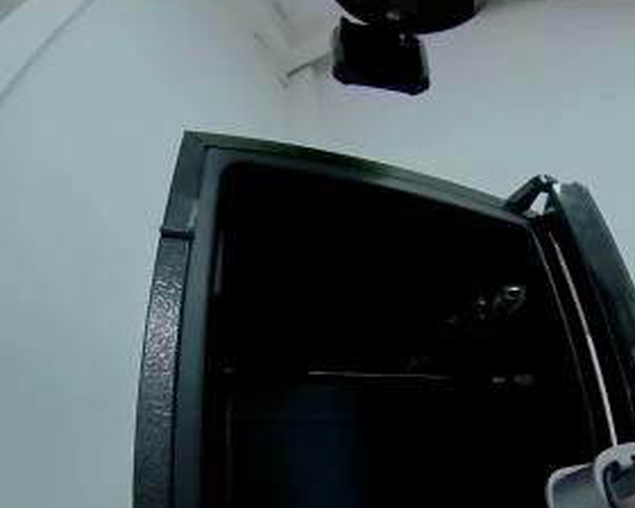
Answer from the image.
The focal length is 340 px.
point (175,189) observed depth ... 266mm.
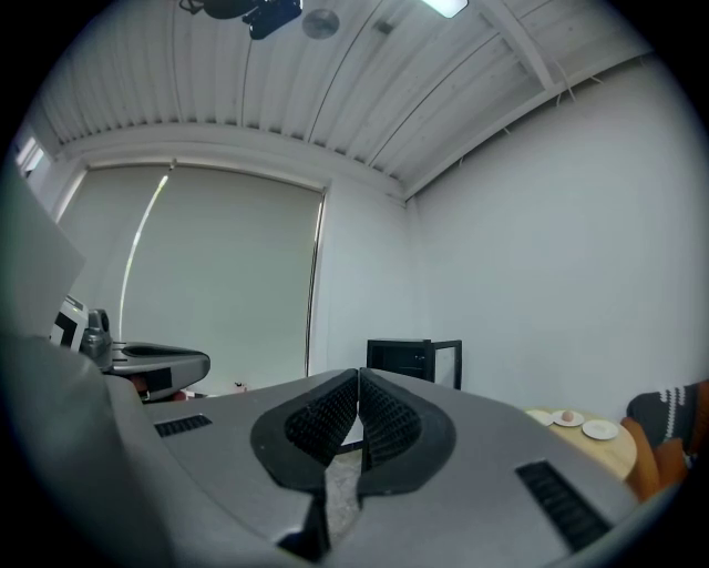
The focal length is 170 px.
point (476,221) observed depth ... 1304mm.
